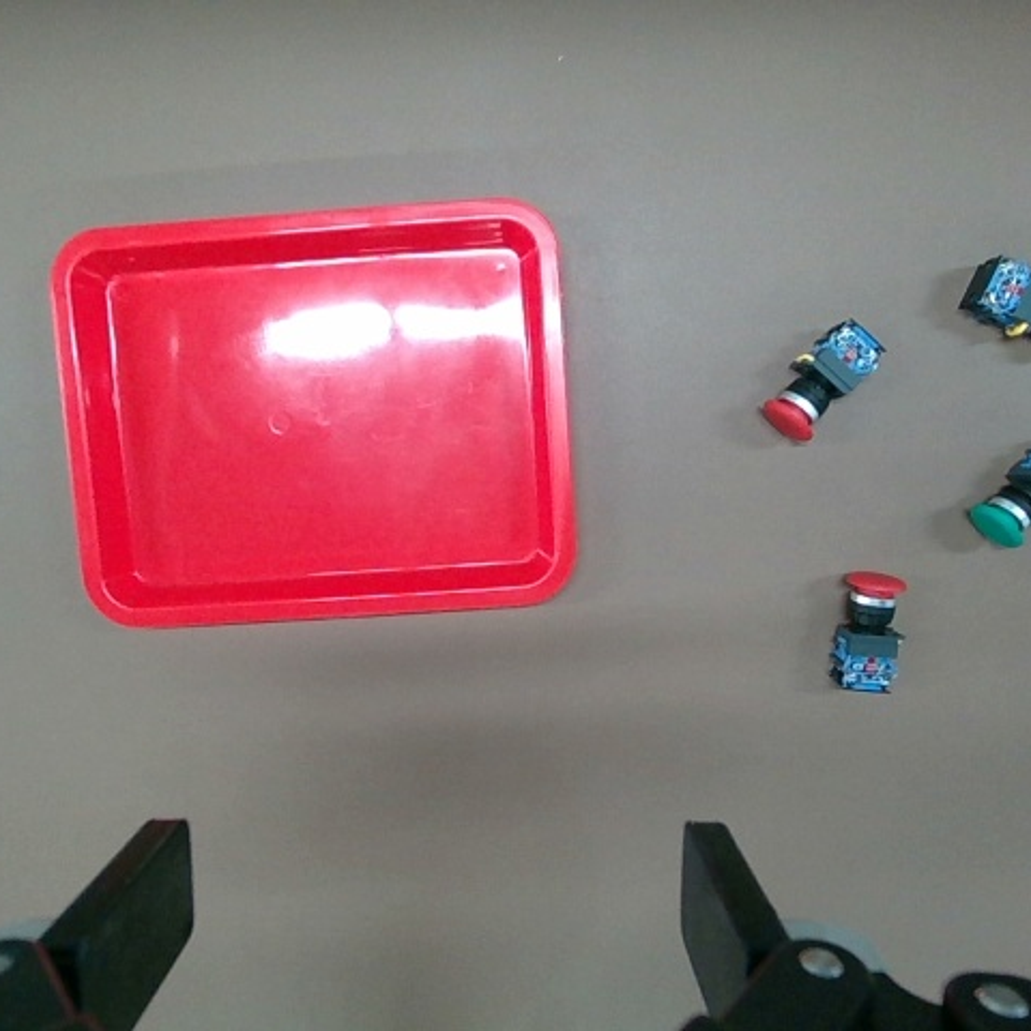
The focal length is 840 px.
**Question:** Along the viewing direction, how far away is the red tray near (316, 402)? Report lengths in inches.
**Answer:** 22.4

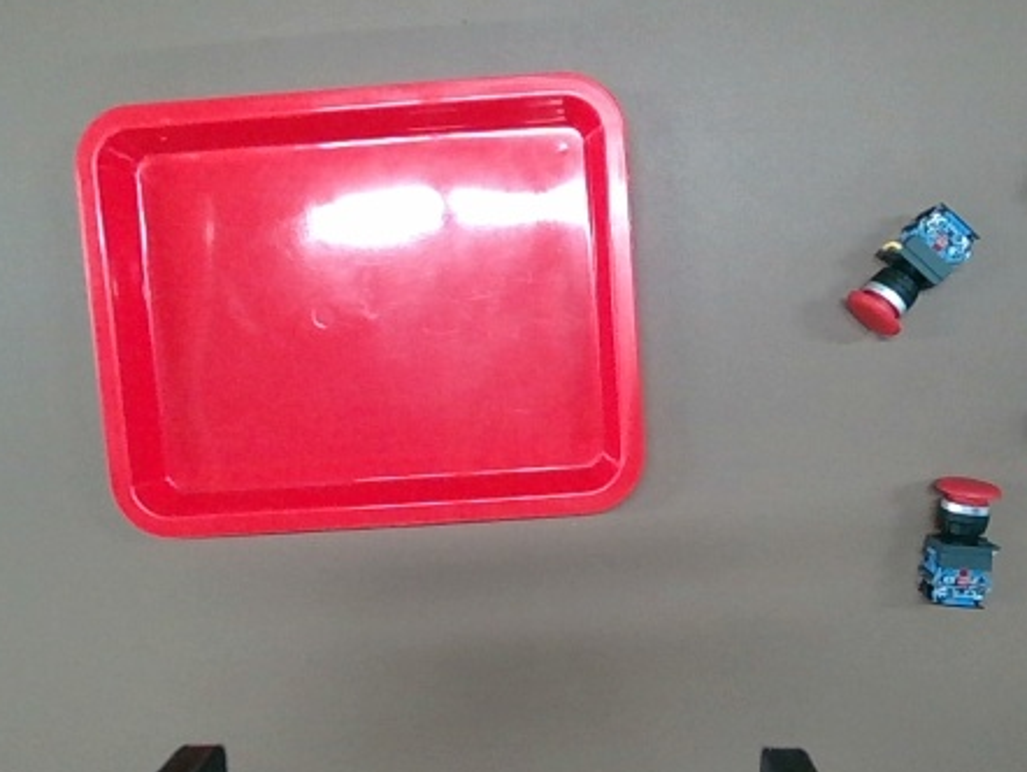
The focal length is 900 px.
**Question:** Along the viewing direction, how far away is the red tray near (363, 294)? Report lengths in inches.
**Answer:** 22.4

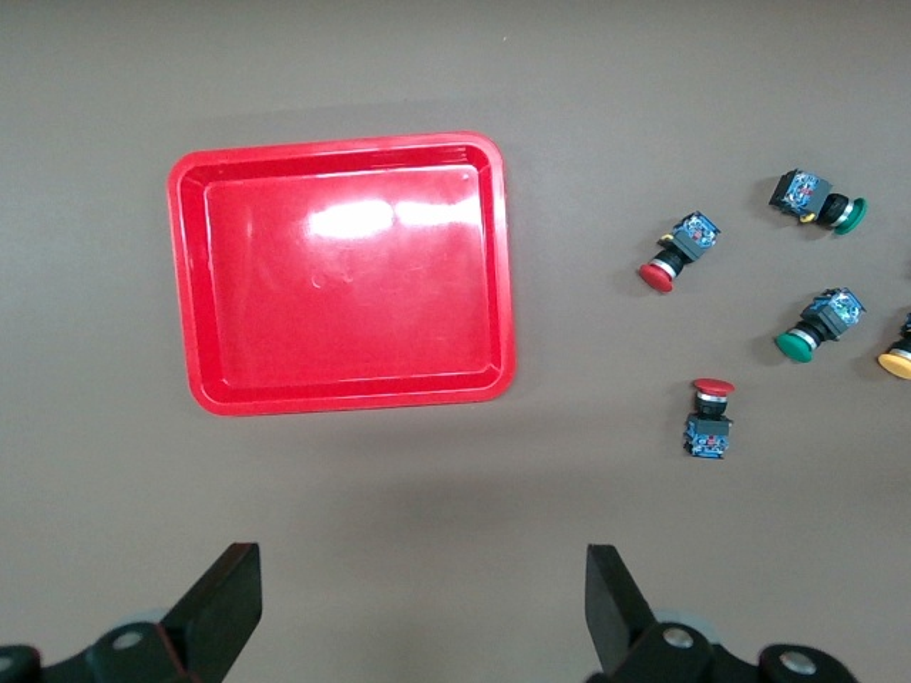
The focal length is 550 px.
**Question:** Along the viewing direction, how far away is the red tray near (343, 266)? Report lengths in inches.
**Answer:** 22.4

